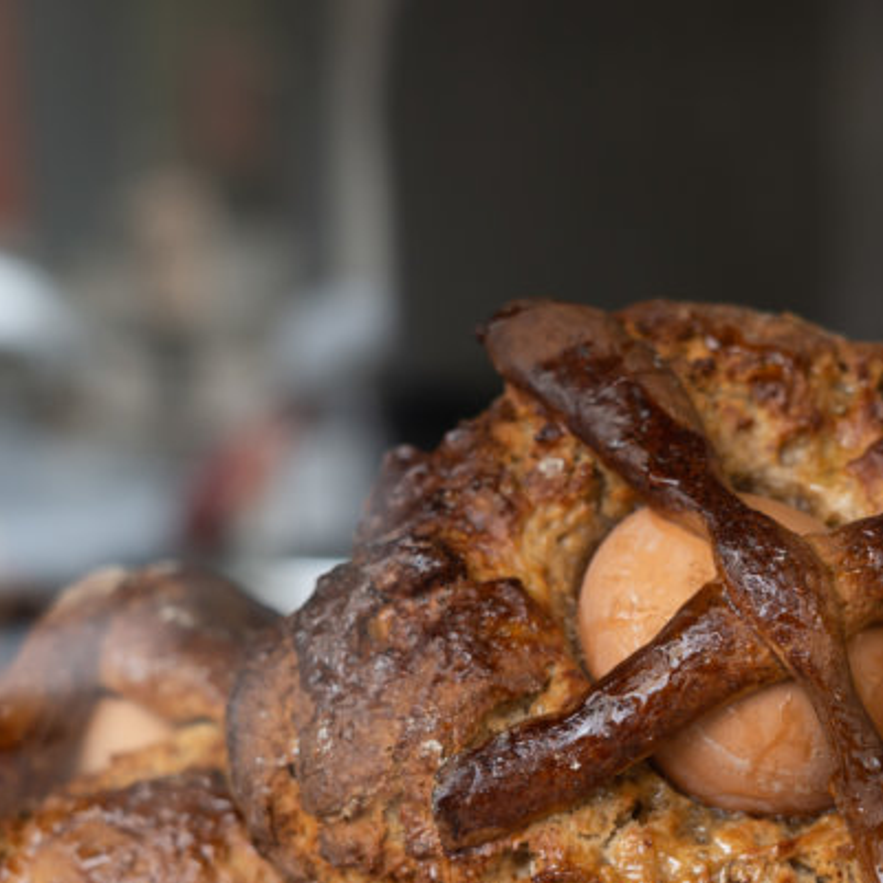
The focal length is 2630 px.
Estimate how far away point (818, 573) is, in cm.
37.2
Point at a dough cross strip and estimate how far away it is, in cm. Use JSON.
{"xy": [758, 646], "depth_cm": 36.9}
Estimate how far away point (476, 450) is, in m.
0.411
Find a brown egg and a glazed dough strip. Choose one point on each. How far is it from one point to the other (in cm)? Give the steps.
Brown egg: at (758, 721), depth ≈ 38.0 cm
Glazed dough strip: at (789, 626), depth ≈ 36.5 cm
Difference across the image ≈ 1.4 cm
Depth difference = 38.0 - 36.5 = 1.5 cm
Total distance = √(difference across the image² + depth difference²) = √(1.4² + 1.5²) = 2.1 cm
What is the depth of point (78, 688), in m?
0.469
